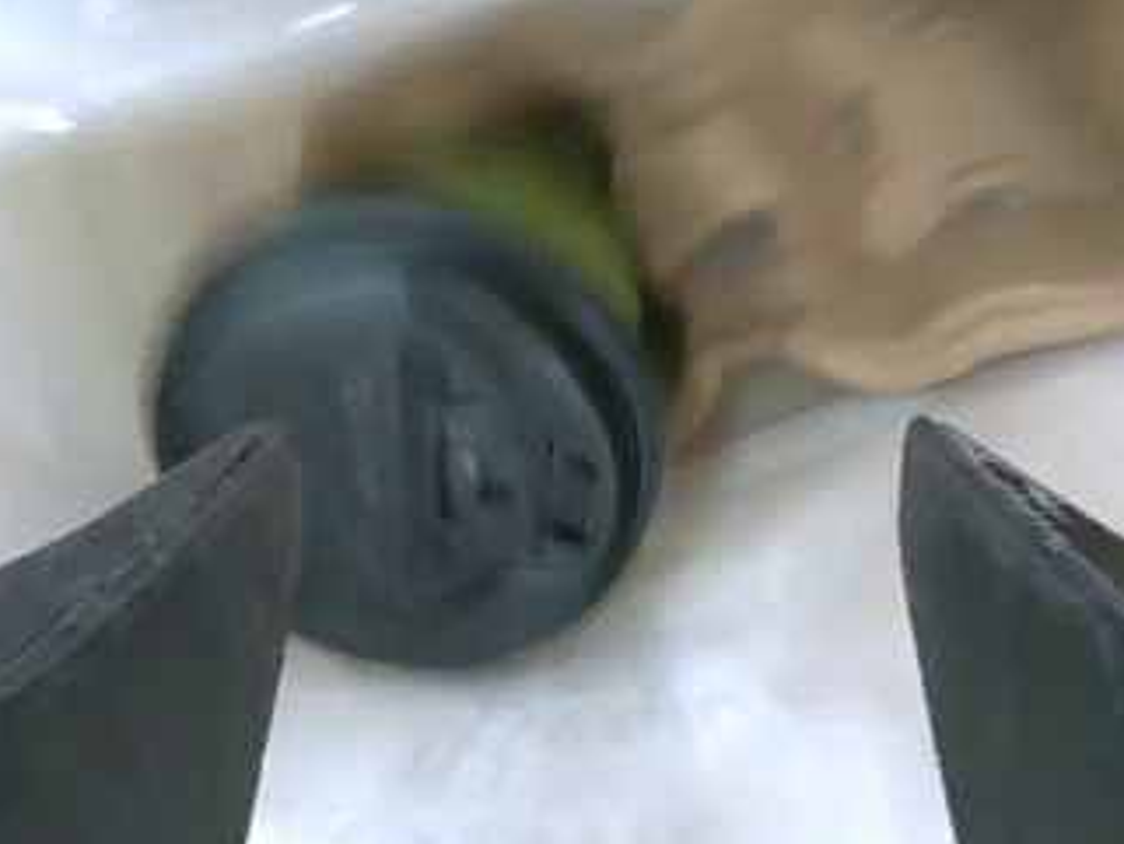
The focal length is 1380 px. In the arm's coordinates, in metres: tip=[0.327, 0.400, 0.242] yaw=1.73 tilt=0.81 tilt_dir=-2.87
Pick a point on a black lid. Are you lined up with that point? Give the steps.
Black lid: pixel (460, 397)
Spot straight below the gripper: (661, 357)
Offset right in the image ~ -0.032 m
Offset up in the image ~ -0.006 m
Image right, in the arm's axes = (cos(yaw), sin(yaw)) = (cos(1.73), sin(1.73)) = (-0.159, 0.987)
Image up, in the arm's axes = (-sin(yaw), cos(yaw)) = (-0.987, -0.159)
Move = offset right * image right + offset up * image up = -0.032 * (-0.159, 0.987) + (-0.006) * (-0.987, -0.159) = (0.011, -0.031) m
Goal = tip + move = (0.327, 0.400) + (0.011, -0.031) = (0.338, 0.369) m
Distance to move = sqrt(0.011**2 + (-0.031)**2) = 0.033 m
Lined up (within 0.02 m)? 0.033 >= 0.02, so no
